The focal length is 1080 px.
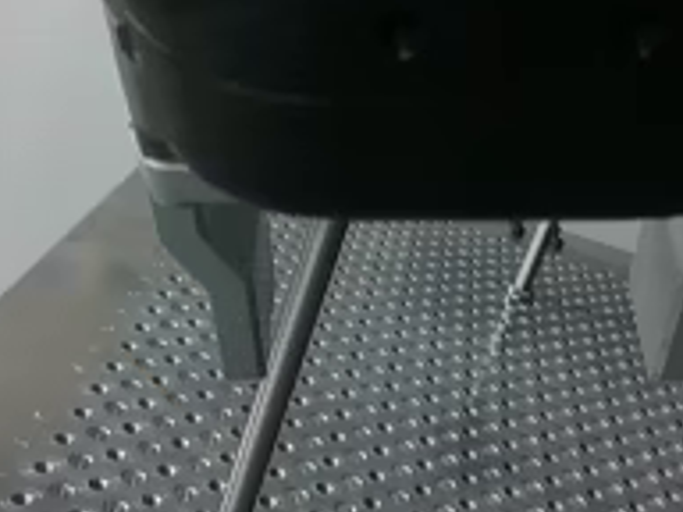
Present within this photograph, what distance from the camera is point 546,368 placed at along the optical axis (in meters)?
0.589

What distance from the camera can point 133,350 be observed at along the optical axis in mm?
479

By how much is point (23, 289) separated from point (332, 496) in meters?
0.179

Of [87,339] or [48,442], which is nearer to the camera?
[48,442]

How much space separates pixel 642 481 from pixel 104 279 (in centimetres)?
27.6

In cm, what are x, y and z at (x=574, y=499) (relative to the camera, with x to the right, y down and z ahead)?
(10.4, 10.9, 47.6)

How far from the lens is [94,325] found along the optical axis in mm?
488

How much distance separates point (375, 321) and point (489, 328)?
7.5cm

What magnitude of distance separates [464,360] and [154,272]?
0.548ft

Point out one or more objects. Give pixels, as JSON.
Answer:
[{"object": "slim upright steel post", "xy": [272, 389]}]

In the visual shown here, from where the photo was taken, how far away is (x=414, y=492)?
0.442 meters

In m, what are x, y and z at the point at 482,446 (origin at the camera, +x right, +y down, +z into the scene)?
(0.065, 0.088, 0.492)

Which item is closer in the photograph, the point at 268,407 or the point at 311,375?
the point at 268,407

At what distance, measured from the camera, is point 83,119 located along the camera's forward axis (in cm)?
132.1

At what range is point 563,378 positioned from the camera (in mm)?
583

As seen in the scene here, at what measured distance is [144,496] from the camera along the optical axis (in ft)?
1.280

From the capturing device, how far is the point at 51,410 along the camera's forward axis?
42.1 cm

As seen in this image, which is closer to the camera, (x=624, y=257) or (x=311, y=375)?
(x=311, y=375)
